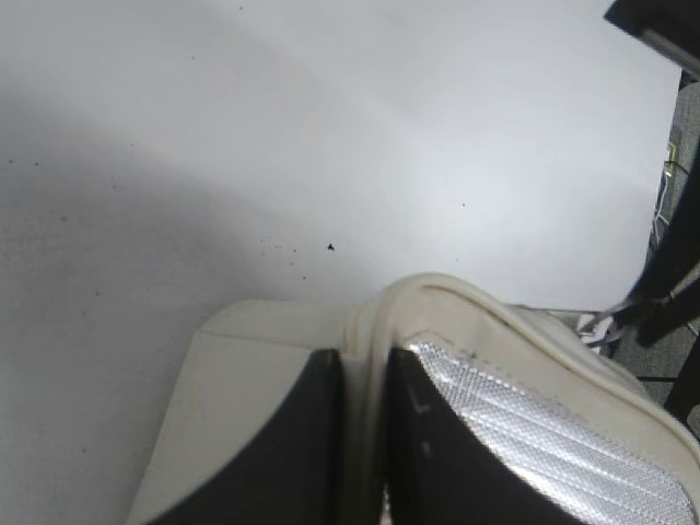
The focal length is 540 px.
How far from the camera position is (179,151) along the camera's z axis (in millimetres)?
247

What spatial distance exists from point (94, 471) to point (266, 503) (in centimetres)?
18.3

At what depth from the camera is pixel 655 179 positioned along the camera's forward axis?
16.22 inches

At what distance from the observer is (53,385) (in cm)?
21.2

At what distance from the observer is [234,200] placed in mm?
256

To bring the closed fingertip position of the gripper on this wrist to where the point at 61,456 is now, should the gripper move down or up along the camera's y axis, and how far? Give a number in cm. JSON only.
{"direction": "down", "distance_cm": 4.6}

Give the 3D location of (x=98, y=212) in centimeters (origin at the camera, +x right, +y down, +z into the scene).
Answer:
(-10.6, -1.3, 22.9)

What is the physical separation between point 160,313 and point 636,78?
0.388 metres

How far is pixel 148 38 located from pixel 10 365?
152mm

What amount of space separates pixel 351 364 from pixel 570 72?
0.344 metres

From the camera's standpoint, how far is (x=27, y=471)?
0.668 ft

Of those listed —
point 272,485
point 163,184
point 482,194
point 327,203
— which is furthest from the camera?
point 482,194

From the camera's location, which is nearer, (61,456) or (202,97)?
(61,456)

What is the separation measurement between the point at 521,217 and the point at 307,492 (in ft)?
0.979

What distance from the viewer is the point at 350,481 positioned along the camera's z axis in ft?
0.338

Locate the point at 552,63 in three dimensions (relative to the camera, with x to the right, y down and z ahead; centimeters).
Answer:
(14.0, -12.5, 37.5)

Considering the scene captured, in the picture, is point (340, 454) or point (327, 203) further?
point (327, 203)

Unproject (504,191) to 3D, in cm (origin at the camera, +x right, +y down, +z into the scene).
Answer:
(9.7, -3.3, 33.7)

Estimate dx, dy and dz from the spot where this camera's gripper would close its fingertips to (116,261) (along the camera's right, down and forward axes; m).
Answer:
(-0.101, -0.028, 0.109)

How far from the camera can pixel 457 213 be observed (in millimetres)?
317

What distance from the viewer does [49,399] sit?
0.690ft

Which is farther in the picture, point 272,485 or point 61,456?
point 61,456

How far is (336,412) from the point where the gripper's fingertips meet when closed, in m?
0.026

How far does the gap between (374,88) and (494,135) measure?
0.088m

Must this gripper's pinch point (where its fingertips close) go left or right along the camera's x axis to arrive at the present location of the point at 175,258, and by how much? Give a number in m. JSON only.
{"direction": "left", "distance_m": 0.080}

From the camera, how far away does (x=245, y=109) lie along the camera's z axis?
26.5cm

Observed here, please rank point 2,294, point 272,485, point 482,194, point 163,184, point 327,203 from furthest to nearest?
point 482,194 → point 327,203 → point 163,184 → point 2,294 → point 272,485
